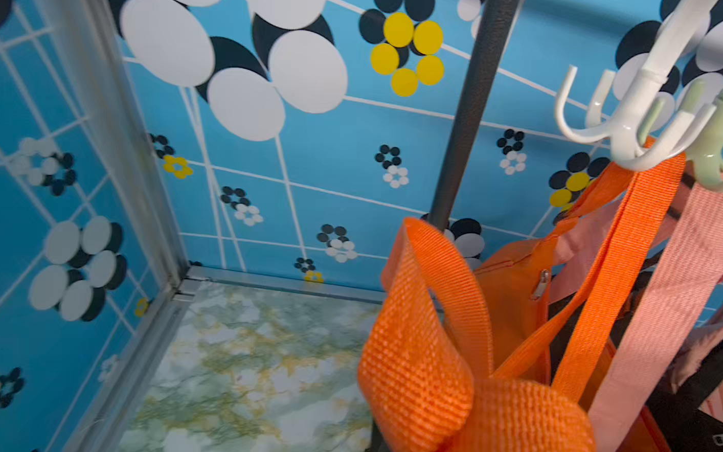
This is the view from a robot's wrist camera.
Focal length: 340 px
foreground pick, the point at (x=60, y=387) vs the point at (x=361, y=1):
The point at (x=361, y=1)
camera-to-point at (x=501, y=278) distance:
37.1cm
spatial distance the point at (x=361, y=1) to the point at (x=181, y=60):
21.4cm
